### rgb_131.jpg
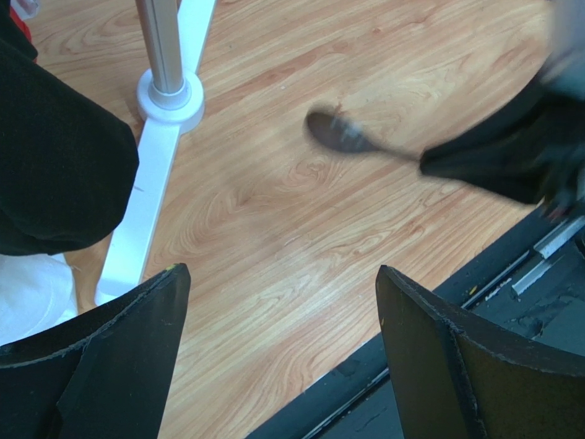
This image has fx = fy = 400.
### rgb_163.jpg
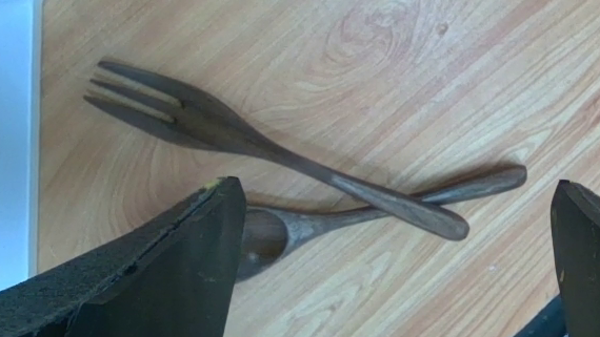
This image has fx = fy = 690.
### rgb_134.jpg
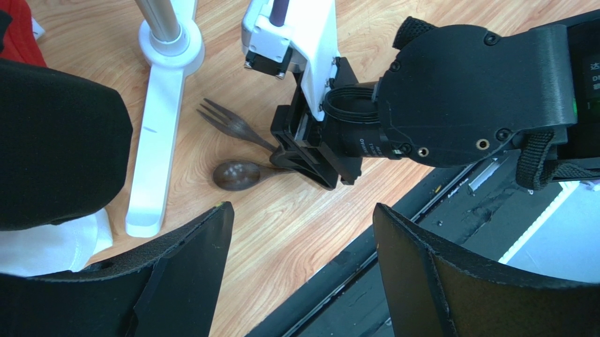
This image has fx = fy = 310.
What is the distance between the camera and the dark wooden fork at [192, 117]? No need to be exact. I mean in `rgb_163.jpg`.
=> ~27 cm
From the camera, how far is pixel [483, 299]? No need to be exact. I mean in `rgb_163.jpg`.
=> ~33 cm
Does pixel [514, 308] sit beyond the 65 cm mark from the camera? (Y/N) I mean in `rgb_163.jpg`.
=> N
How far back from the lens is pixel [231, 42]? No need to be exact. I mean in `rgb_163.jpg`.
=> ~27 cm
